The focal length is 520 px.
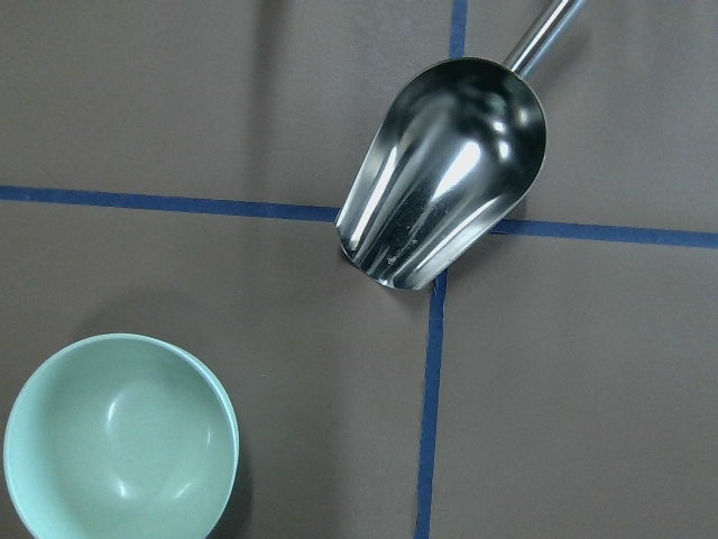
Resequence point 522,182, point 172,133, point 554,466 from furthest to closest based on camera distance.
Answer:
point 172,133, point 554,466, point 522,182

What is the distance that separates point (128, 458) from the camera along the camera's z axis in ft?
1.149

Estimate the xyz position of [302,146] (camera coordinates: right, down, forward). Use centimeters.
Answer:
(-4.0, -8.3, 35.3)

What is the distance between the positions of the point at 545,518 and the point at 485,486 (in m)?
0.043

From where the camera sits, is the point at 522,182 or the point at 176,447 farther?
the point at 176,447

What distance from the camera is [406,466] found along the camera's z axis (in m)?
0.341

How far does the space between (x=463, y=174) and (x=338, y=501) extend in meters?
0.227

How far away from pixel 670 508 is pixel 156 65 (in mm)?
452

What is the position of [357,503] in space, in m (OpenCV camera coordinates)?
(-0.002, 0.155, 0.342)

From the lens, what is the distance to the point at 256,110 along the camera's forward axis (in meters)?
0.356

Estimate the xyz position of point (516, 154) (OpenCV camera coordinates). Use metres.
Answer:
(0.095, -0.069, 0.314)

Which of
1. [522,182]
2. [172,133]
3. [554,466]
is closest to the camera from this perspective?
[522,182]

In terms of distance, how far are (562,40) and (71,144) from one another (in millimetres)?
343

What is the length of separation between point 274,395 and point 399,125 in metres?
0.194

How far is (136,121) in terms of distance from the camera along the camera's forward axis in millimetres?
359

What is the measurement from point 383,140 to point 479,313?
12.8 cm

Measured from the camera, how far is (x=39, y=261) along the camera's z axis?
359 millimetres

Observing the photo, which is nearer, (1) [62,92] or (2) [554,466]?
(2) [554,466]

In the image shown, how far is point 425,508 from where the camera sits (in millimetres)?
339

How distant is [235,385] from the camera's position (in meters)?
0.351

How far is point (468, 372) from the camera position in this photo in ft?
1.121

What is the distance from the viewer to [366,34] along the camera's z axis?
0.354 meters
